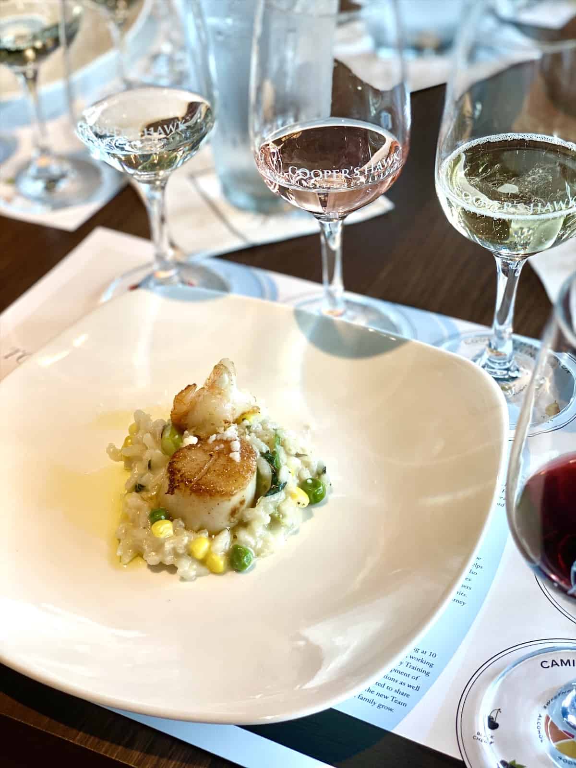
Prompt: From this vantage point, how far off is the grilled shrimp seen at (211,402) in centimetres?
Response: I'd say 49.9 centimetres.

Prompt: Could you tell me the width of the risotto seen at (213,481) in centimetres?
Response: It measures about 8.5 centimetres.

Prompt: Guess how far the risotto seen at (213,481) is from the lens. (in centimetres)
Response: Around 47.5 centimetres.

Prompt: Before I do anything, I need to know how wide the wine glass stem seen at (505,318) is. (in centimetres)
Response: Roughly 0.9 centimetres.

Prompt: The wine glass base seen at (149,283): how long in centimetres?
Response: Maybe 6.3 centimetres.

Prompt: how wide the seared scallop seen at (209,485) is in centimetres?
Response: Just about 4.0 centimetres.

